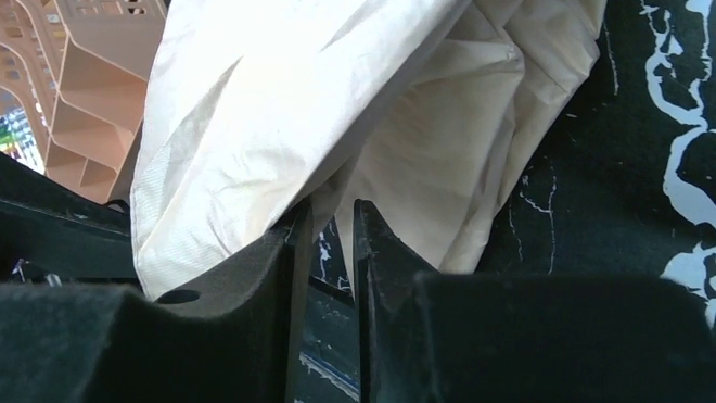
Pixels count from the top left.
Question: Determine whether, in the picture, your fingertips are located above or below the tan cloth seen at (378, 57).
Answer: Below

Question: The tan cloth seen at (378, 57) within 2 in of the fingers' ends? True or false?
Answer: False

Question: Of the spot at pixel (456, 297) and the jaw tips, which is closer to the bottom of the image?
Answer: The spot at pixel (456, 297)

